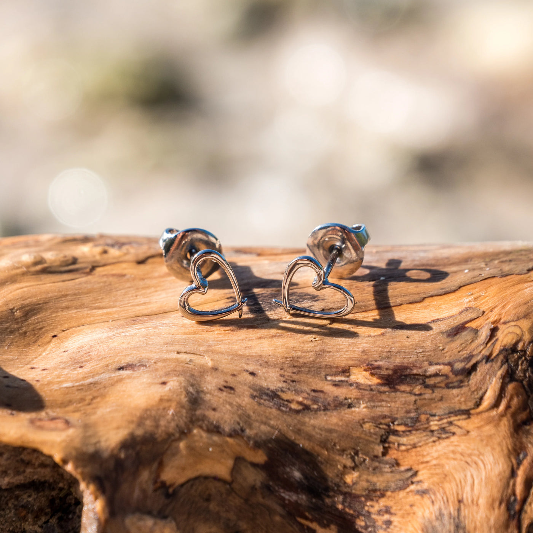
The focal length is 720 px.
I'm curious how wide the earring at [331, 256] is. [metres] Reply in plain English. Something like 0.009 m.
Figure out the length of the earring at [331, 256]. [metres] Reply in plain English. It's 0.013 m long.
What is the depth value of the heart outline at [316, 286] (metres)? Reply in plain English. Its depth is about 0.085 m.
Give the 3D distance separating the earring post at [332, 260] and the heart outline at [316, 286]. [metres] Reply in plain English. Straight line: 0.005 m.
